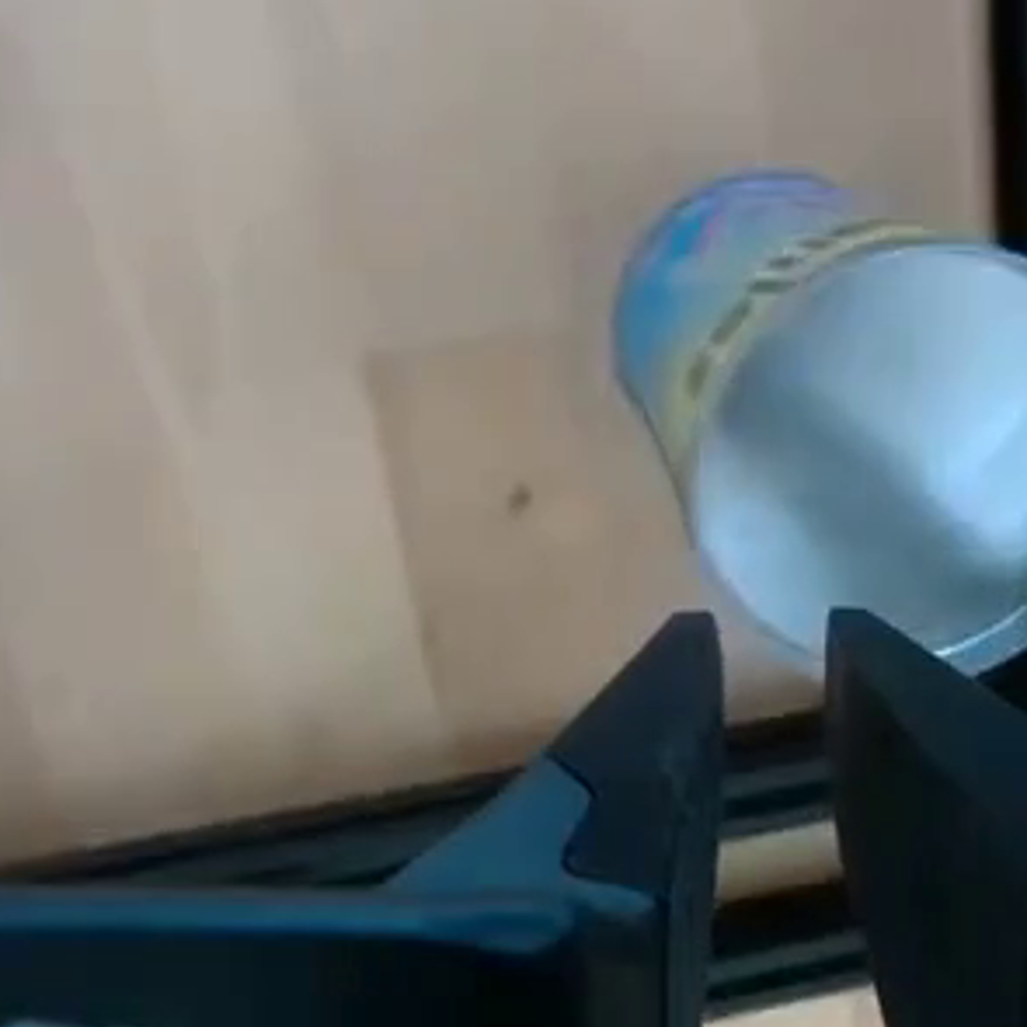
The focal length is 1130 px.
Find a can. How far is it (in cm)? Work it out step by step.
Position in the image: (879, 381)
Edges: (779, 642), (939, 234)
Span in the image = sqrt((939 - 779)^2 + (642 - 234)^2) = 438 px
Actual span: about 6.8 cm
Depth = focal length * actual span / span in the image = 1130 * 6.8 / 438 = 17.5 cm
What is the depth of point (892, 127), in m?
0.25
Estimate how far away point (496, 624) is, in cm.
27.6
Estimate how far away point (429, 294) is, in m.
0.25
